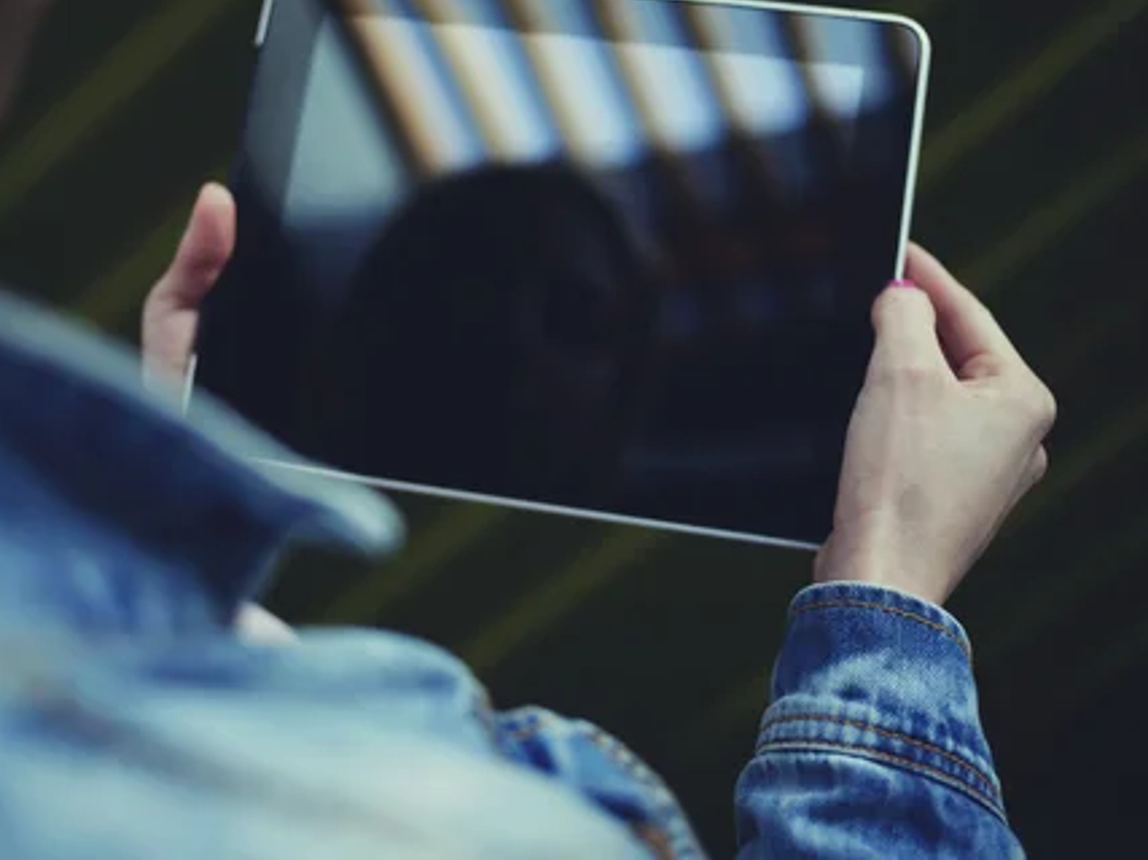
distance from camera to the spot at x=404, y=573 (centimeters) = 109
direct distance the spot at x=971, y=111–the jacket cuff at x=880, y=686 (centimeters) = 41
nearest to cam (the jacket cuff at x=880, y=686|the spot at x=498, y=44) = jacket cuff at x=880, y=686
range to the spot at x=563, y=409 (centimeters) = 87
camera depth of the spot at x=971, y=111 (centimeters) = 106
